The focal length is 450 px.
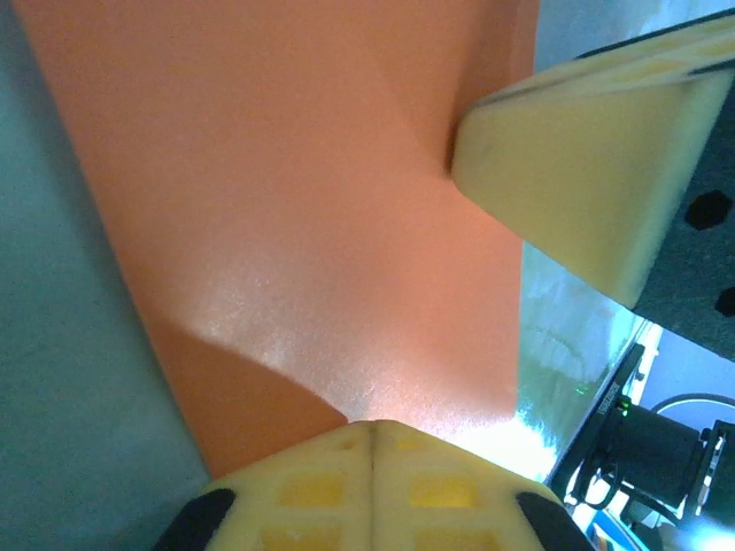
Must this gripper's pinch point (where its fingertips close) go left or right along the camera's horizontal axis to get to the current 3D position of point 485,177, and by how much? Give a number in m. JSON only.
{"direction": "right", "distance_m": 0.021}

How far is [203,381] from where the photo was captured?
0.060 m

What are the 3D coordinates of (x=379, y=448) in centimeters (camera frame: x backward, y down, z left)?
(-7.7, 2.9, -0.2)

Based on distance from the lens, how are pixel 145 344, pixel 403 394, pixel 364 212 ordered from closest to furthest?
pixel 145 344
pixel 364 212
pixel 403 394

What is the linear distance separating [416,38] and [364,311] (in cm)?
4.7

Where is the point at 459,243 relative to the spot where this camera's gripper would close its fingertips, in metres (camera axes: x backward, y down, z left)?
(-0.008, -0.037, -0.020)

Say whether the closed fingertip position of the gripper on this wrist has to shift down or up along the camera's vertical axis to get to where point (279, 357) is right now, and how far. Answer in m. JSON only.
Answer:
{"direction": "up", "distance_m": 0.017}

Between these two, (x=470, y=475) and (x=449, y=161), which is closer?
(x=470, y=475)

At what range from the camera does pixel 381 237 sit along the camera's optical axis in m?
0.080

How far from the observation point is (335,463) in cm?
7.2

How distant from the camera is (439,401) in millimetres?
121

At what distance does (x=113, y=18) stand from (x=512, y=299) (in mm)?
124

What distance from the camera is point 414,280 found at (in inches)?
3.64

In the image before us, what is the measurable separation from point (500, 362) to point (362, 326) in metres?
0.082

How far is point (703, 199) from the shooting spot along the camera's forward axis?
0.062 meters

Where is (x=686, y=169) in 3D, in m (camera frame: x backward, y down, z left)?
(-0.060, -0.014, -0.043)

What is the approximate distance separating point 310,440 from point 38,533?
0.041 meters

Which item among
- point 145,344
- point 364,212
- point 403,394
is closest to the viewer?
point 145,344

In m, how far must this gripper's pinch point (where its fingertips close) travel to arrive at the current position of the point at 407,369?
0.013

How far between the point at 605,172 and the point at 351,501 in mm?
60

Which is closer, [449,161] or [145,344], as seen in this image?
[145,344]

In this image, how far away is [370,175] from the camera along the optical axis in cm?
7.3

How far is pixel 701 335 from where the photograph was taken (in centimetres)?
7.2

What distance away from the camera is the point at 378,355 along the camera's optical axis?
0.299 ft

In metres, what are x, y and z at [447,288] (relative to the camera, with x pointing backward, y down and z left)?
(-0.105, 0.003, -0.019)

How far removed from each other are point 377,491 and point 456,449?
0.062ft
